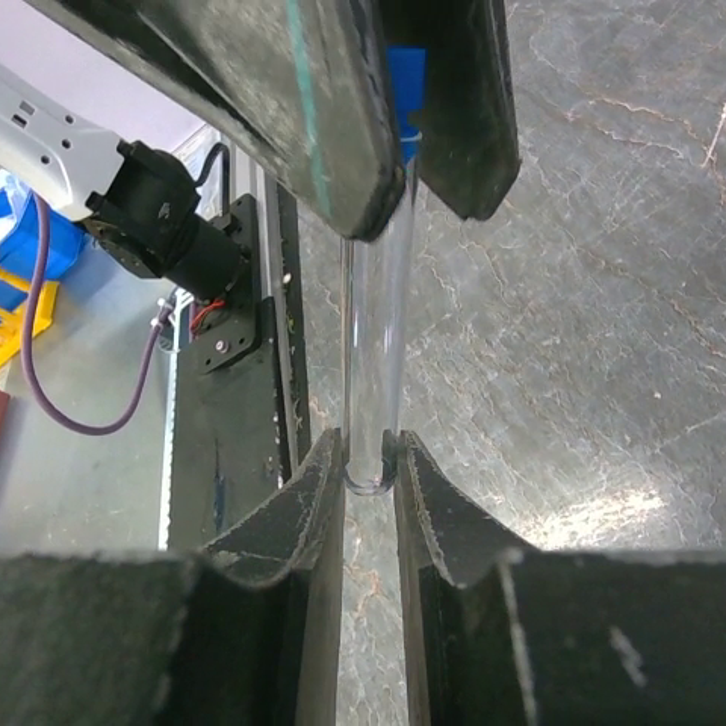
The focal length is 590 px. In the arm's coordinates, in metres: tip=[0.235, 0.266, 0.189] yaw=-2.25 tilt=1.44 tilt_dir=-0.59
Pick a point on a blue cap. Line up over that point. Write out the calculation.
Blue cap: at (407, 61)
Where the gripper would land: (579, 574)
Gap right in the image ≈ 0.051 m, ignoring height (the point only appears left of the landing spot because of the viewpoint)
Gap up in the image ≈ 0.024 m
Image right, in the arm's axes = (cos(yaw), sin(yaw)) = (cos(-2.25), sin(-2.25)) = (-0.628, -0.778)
Image up, in the arm's axes = (-sin(yaw), cos(yaw)) = (0.778, -0.628)
Move = gap right × image right + gap up × image up = 0.051 × (-0.628, -0.778) + 0.024 × (0.778, -0.628) = (-0.013, -0.055) m
Goal = tip + move = (0.235, 0.266) + (-0.013, -0.055) = (0.222, 0.211) m
Length of the move = √((-0.013)² + (-0.055)²) = 0.057 m
Already lined up (within 0.02 m)? 0.057 ≥ 0.02, so no
